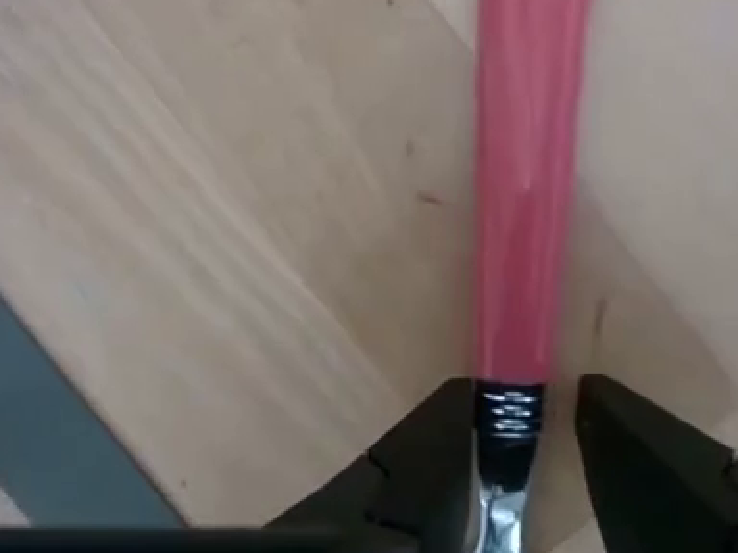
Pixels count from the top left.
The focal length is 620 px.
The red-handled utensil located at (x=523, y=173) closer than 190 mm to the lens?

Yes

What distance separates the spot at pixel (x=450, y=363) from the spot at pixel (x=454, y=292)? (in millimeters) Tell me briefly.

12 mm

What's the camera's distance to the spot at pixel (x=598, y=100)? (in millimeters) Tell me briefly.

Approximately 100 mm.

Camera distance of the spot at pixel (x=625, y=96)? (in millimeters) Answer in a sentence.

The spot at pixel (x=625, y=96) sits about 99 mm away.

